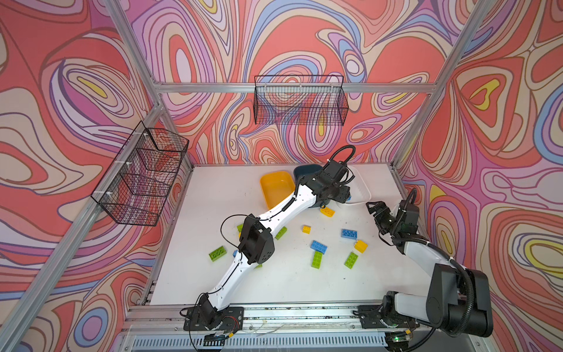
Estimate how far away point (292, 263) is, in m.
0.878
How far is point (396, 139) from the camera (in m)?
1.179
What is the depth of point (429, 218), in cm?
100.0
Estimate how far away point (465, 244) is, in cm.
79.7
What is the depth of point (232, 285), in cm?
61.9
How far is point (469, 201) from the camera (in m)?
0.774
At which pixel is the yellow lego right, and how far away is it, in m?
(360, 245), 0.909 m
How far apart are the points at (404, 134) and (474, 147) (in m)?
0.417
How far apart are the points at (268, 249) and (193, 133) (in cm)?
82.3
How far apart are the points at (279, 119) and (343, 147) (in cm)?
48.8
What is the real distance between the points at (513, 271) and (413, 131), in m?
0.711
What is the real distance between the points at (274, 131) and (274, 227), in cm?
68.7
